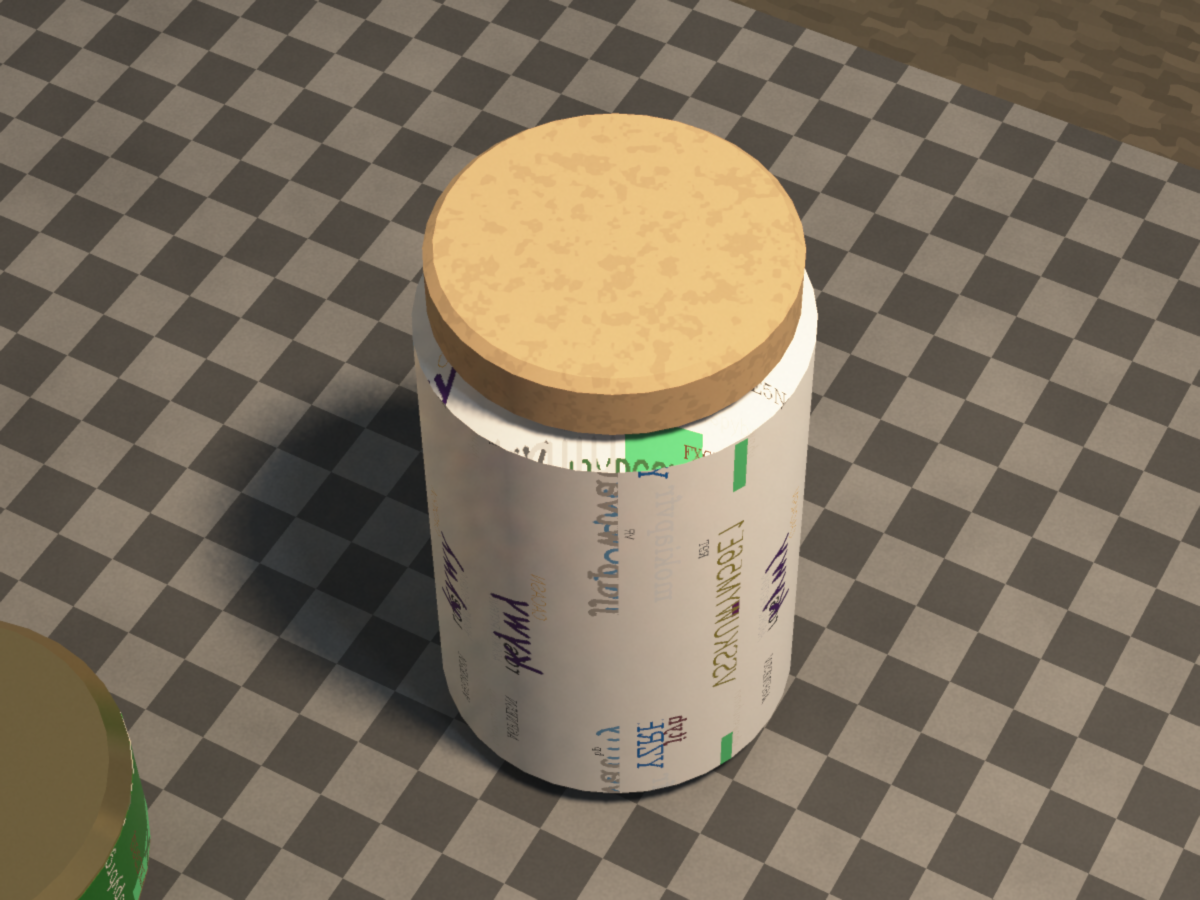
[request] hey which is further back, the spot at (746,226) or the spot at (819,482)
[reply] the spot at (819,482)
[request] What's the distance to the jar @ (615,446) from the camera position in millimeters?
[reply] 492 millimetres
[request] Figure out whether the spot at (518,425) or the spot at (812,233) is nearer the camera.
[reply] the spot at (518,425)
